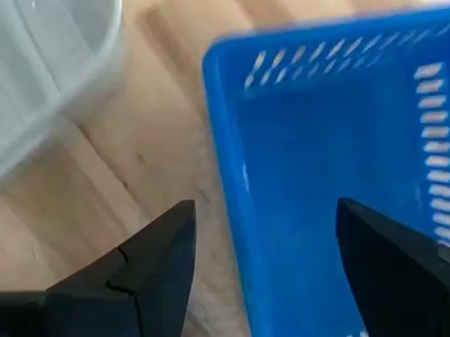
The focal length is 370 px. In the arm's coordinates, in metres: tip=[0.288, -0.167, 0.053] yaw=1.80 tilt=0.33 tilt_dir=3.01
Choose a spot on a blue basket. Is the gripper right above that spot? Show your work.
Blue basket: at (373, 109)
Going straight down, the gripper lands at: (238, 184)
Offset right in the picture ≈ 0.067 m
Offset up in the picture ≈ 0.036 m
Picture right, in the arm's axes = (cos(yaw), sin(yaw)) = (cos(1.80), sin(1.80)) = (-0.227, 0.974)
Picture up, in the arm's axes = (-sin(yaw), cos(yaw)) = (-0.974, -0.227)
Move = offset right × picture right + offset up × picture up = 0.067 × (-0.227, 0.974) + 0.036 × (-0.974, -0.227) = (-0.050, 0.057) m
New position = tip + move = (0.288, -0.167) + (-0.050, 0.057) = (0.238, -0.110) m
Length of the move = √((-0.050)² + 0.057²) = 0.076 m
Lined up (within 0.02 m)? 0.076 ≥ 0.02, so no
